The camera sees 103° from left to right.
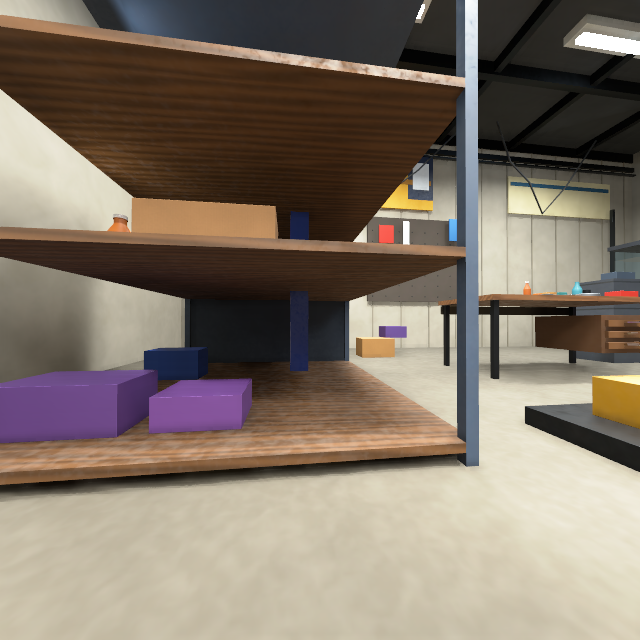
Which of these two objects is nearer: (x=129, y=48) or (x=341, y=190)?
(x=129, y=48)

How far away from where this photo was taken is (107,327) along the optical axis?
2758mm

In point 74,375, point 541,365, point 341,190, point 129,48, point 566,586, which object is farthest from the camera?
point 541,365

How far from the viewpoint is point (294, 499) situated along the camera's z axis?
2.442 feet

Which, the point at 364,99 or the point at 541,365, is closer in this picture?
the point at 364,99

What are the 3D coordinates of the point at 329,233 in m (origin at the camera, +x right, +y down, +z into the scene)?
(0.092, -0.838, 2.459)

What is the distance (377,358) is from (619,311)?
3.155 meters

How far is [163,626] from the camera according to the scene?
433mm

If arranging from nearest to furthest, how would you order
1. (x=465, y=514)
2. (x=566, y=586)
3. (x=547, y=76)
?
(x=566, y=586), (x=465, y=514), (x=547, y=76)

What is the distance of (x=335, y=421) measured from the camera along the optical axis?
111.3 centimetres

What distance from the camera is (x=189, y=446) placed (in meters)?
0.886

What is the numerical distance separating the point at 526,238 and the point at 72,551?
756.2 cm

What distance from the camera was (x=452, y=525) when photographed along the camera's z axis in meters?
0.651

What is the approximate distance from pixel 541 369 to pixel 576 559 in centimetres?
296.7

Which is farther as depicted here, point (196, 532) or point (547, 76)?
point (547, 76)

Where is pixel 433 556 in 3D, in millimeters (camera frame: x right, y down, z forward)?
(252, 526, 564)

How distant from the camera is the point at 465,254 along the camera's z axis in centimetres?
92.3

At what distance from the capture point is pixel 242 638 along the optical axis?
0.417 m

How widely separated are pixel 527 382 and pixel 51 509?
2.964 metres

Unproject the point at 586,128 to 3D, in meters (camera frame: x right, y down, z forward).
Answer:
(5.426, -3.899, 5.170)

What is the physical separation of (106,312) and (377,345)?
3346mm

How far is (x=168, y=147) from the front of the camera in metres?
1.252

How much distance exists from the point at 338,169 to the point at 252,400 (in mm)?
1379
